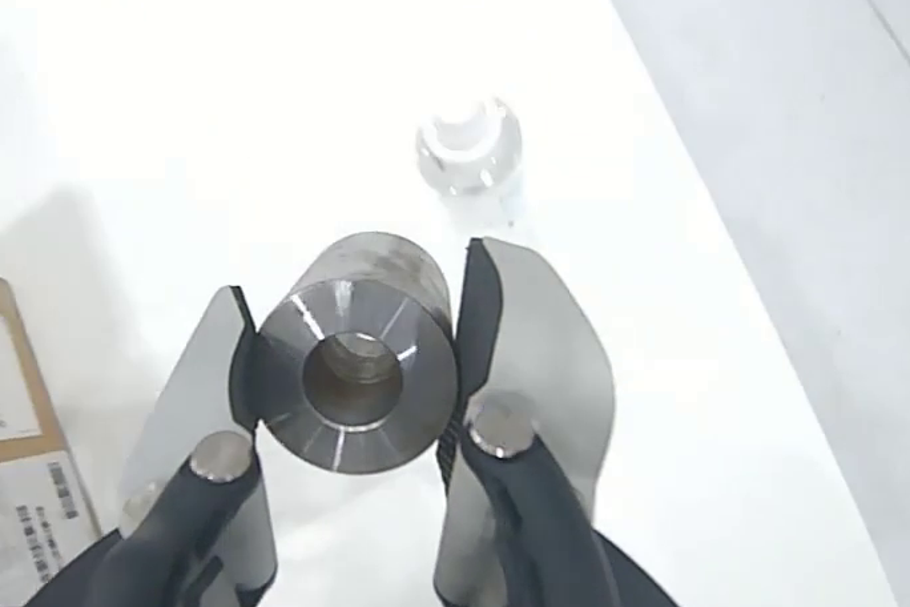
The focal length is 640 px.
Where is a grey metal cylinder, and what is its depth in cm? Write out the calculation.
Pixel: (354, 388)
Edge pixels: (256, 364), (452, 344)
Size in the image = sqrt((452 - 256)^2 + (364 - 344)^2) = 197 px
True size: about 3.3 cm
Distance from the camera = focal length * true size / size in the image = 640 * 3.3 / 197 = 10.7 cm
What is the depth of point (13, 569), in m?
0.29
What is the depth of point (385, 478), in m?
0.32
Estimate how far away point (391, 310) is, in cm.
10.6
